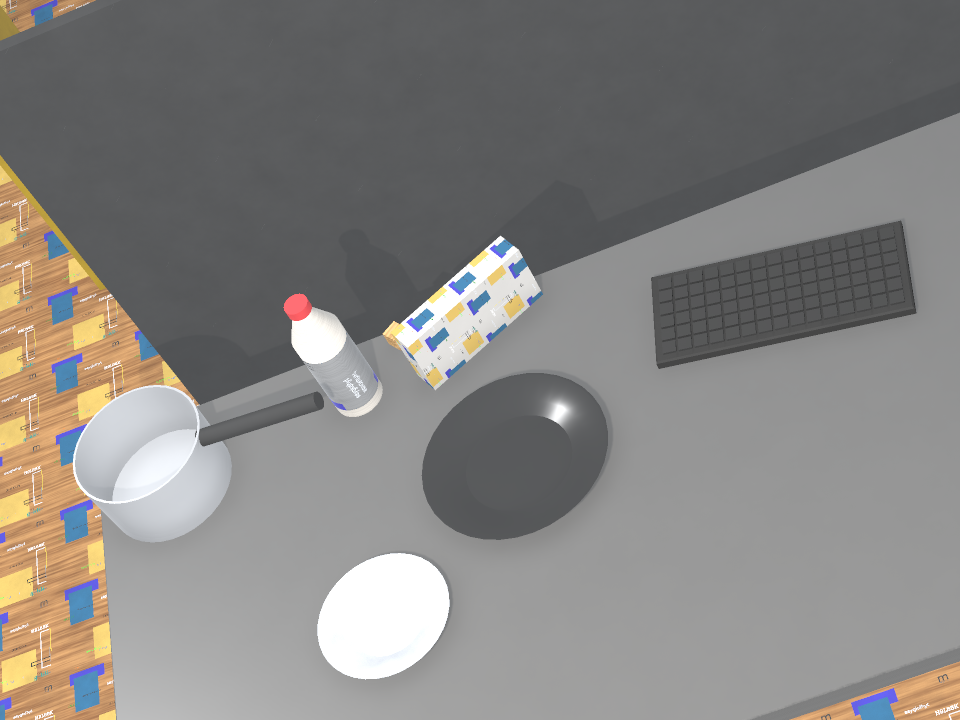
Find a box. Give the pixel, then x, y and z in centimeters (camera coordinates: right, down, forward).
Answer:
(467,312), at (-1.5, -5.7, 256.5)

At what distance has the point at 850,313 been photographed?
243.2 centimetres

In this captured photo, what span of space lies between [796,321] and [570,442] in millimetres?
293

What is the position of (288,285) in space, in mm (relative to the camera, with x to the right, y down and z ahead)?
(-277, -108, 3114)

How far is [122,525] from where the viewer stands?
2605mm

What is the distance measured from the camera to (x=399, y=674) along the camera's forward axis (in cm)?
238.2

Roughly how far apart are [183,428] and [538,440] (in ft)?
1.595

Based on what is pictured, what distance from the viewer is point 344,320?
10.469 ft

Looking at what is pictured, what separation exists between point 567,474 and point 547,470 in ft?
0.087

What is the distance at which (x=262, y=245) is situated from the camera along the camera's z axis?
9.985 feet

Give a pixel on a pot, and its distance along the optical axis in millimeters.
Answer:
[156, 451], 2700 millimeters

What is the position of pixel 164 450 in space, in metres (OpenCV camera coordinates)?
(-0.395, 0.113, 2.696)

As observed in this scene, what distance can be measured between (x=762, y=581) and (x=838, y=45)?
3.136 feet

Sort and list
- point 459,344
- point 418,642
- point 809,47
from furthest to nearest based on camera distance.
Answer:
point 809,47, point 459,344, point 418,642

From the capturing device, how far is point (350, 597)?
8.052 feet

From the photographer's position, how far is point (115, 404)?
2652 mm

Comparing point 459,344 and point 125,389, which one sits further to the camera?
point 125,389

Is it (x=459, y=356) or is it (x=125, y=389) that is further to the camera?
(x=125, y=389)

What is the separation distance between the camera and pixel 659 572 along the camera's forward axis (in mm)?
2340
